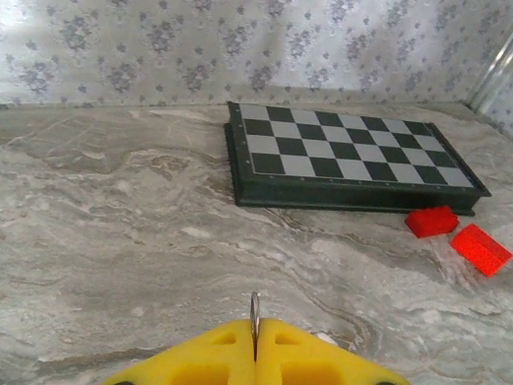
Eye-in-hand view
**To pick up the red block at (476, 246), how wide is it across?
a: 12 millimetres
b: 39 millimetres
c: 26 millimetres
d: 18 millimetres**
b

